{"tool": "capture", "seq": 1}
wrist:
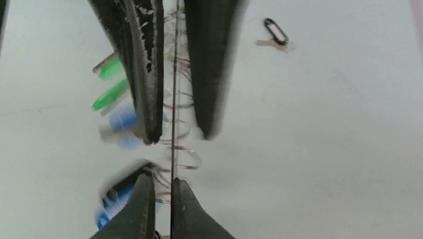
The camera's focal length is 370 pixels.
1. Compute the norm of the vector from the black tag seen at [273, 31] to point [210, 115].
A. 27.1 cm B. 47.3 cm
B.
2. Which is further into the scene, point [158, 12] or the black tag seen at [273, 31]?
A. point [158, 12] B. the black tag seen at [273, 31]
B.
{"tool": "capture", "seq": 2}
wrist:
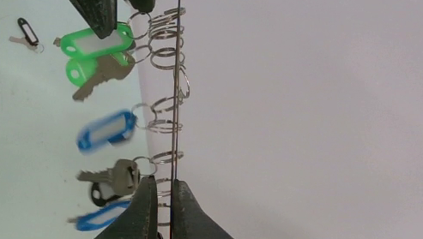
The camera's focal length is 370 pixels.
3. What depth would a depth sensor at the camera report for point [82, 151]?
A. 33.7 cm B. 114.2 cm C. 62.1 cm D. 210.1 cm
C.
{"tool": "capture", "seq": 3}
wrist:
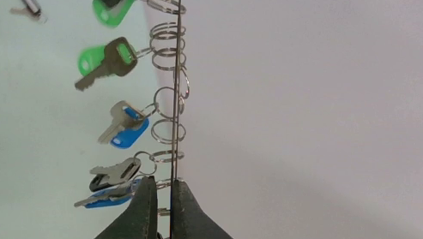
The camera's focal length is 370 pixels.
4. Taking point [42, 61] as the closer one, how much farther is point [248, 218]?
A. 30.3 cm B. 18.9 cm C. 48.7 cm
B.
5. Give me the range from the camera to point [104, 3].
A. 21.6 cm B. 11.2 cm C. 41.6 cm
A.
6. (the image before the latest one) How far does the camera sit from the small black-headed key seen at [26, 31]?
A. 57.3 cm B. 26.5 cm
A.
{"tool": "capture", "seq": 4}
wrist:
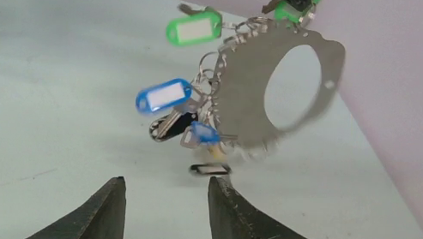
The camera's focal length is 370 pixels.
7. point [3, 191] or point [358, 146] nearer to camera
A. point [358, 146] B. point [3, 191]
B.
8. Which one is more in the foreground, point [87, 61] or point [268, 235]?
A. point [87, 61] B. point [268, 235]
B.
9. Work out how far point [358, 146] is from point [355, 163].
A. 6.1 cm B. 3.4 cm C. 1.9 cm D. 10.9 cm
A.
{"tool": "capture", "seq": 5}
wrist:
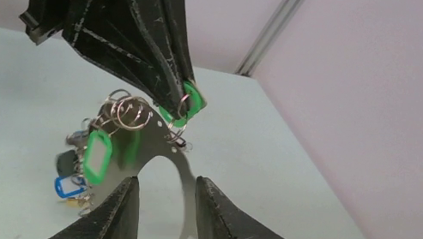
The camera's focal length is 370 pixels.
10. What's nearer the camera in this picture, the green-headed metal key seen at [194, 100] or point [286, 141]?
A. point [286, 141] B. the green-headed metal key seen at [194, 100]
B.
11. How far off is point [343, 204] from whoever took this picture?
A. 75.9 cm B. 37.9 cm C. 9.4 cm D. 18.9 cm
A.
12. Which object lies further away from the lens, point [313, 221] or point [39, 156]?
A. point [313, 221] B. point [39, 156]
A.
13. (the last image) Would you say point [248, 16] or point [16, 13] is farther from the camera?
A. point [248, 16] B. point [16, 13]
A.
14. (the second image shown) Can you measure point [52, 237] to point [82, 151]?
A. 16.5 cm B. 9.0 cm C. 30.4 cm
A.
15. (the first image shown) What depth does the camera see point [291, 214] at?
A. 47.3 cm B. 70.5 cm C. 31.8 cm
A.
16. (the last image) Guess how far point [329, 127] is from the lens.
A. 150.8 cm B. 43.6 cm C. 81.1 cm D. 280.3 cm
C.
